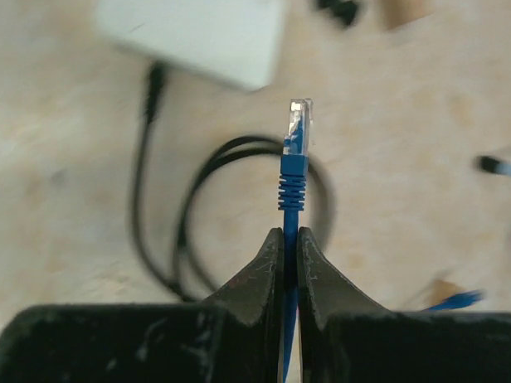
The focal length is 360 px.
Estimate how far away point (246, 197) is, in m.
0.256
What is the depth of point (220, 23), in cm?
21.4
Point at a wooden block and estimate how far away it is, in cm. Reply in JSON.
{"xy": [404, 1], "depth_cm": 29.3}
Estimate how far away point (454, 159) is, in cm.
38.9
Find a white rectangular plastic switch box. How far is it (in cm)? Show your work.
Pixel: (203, 26)
Endpoints: (109, 37), (281, 37)
Size in pixels = 281 - 109 = 172 px
Actual size: about 10.2 cm
Depth = focal length * actual size / size in pixels = 360 * 10.2 / 172 = 21.3 cm
